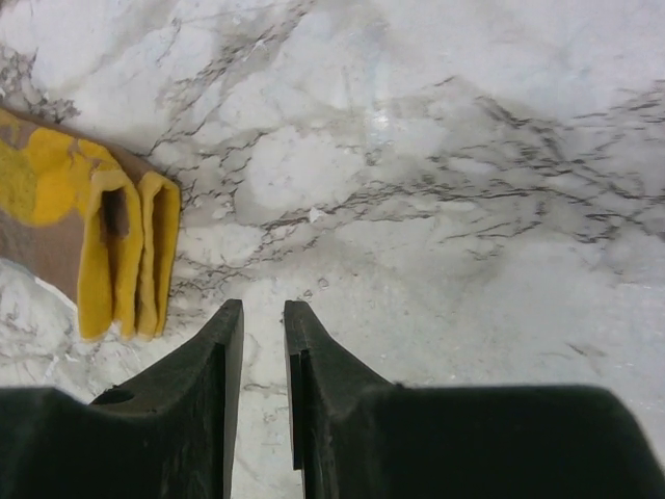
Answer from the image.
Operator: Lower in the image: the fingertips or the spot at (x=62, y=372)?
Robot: the spot at (x=62, y=372)
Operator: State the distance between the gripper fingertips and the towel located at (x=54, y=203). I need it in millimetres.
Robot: 240 mm
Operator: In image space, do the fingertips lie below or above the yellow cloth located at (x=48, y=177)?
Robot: below
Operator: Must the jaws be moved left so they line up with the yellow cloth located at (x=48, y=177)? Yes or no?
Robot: yes
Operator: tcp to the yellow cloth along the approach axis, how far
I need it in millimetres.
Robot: 162 mm
